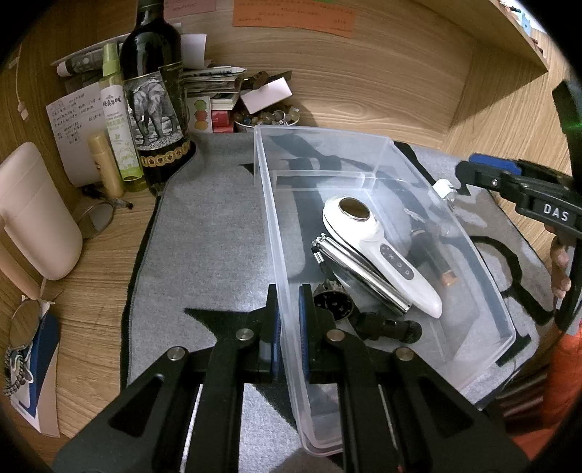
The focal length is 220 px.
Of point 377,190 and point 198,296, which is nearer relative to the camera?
point 198,296

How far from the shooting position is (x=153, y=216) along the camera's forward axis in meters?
0.220

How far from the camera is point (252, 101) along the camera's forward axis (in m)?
0.287

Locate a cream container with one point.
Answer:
[33,211]

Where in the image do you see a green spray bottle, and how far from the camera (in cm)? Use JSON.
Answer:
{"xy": [118, 124], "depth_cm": 18.4}

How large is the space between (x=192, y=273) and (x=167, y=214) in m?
0.081

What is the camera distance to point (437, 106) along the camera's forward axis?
0.384 meters

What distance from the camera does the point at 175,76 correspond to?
16.1 centimetres

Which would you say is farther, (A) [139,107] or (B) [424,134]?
(B) [424,134]

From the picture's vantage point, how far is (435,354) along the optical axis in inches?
5.85

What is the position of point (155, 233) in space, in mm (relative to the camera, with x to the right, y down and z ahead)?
(-142, -2, 203)

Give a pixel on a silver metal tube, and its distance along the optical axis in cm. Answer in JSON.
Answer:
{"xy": [360, 273], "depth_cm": 18.1}

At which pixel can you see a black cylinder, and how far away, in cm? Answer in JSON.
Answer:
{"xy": [387, 328], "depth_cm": 14.6}

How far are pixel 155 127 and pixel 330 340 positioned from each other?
0.791 ft

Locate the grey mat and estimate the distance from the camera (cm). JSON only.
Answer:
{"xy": [211, 237], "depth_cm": 20.9}

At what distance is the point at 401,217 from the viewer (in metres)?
0.229

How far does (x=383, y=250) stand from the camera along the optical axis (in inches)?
7.41

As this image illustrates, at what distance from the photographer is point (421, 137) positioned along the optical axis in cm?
45.0

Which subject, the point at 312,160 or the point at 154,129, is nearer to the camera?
the point at 154,129

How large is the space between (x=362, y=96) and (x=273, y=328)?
452mm

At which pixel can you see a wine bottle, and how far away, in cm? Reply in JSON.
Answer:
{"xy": [156, 91], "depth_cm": 15.5}

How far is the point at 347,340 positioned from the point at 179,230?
19.7 cm

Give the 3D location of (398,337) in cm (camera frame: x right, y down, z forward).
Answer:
(8.3, 7.9, 14.7)
